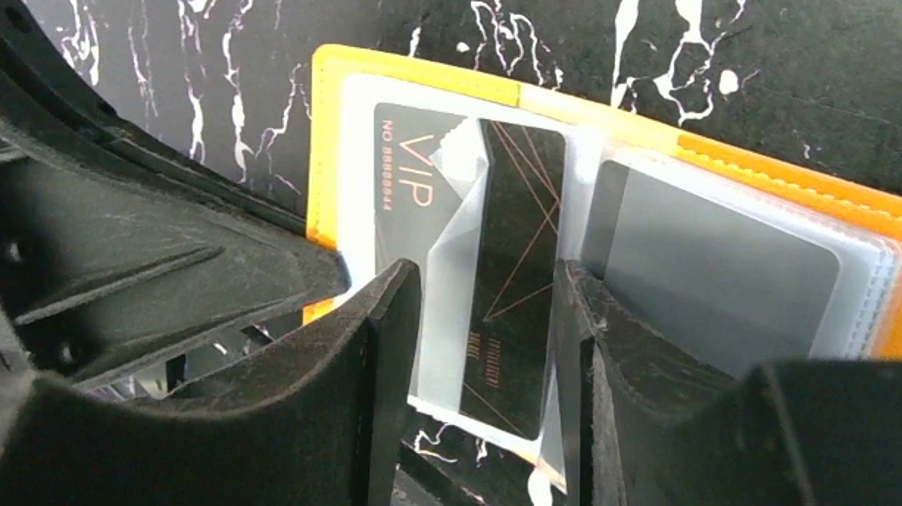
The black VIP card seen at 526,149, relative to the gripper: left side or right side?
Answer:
Looks like right.
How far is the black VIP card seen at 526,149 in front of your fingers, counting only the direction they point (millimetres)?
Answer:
20 millimetres ahead.
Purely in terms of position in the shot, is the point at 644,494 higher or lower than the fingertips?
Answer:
The point at 644,494 is lower in the shot.
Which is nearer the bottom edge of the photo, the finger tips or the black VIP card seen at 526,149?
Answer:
The finger tips are closer to the bottom edge than the black VIP card seen at 526,149.
